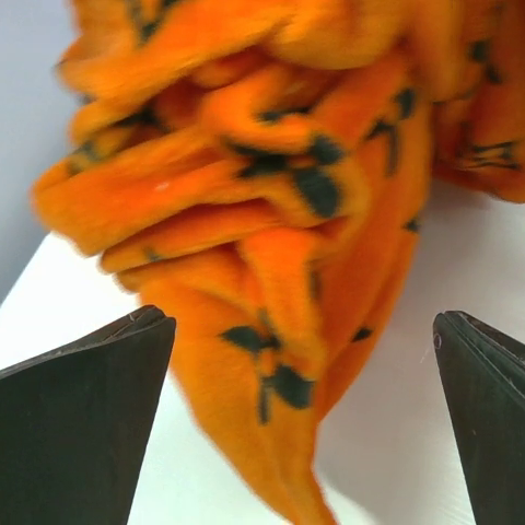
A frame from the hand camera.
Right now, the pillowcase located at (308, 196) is 4cm from the gripper tips.
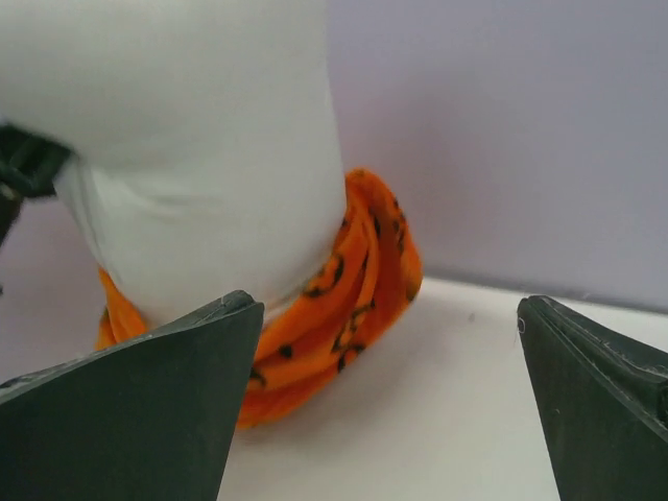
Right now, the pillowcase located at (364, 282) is 40cm from the gripper tips.
